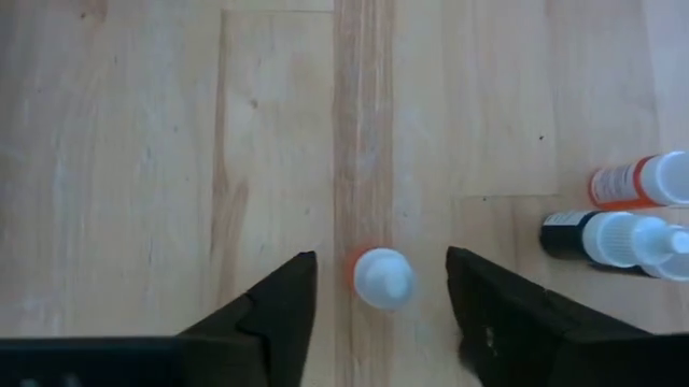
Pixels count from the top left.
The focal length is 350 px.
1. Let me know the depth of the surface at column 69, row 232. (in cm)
12.9 centimetres.
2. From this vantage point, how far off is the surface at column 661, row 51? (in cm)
15.2 centimetres.
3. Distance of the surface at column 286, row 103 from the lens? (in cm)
14.0 centimetres.
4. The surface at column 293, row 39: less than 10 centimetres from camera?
No.
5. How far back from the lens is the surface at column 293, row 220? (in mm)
135 millimetres.
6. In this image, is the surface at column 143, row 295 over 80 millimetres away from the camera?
Yes.
